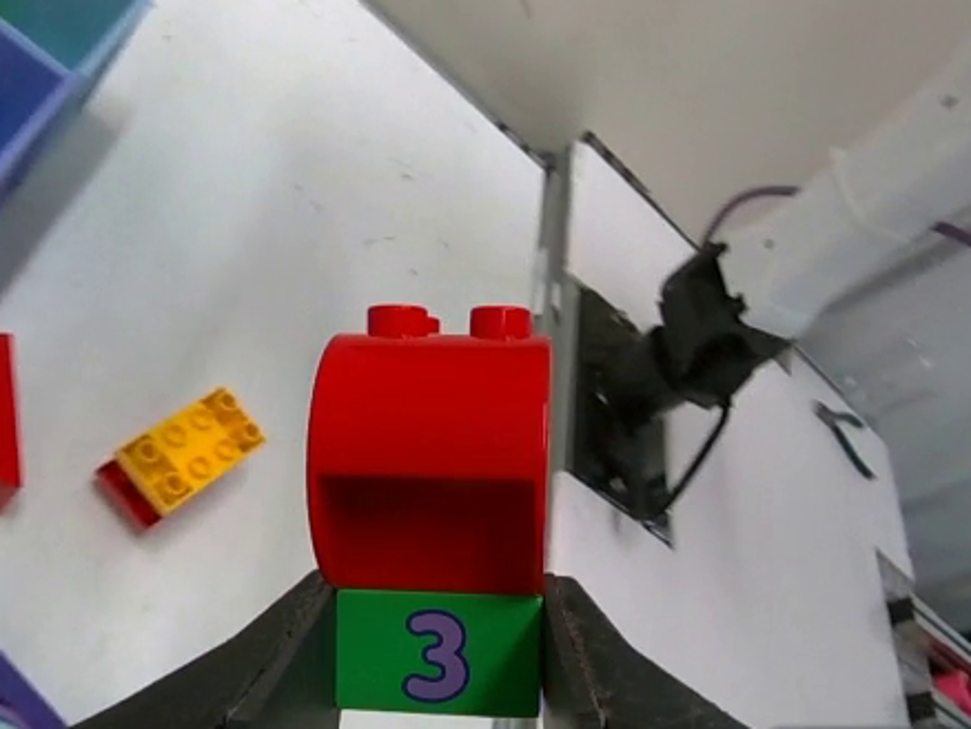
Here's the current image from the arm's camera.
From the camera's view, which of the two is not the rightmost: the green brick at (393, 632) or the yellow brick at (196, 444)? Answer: the yellow brick
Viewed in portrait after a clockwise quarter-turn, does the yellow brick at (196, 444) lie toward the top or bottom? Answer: top
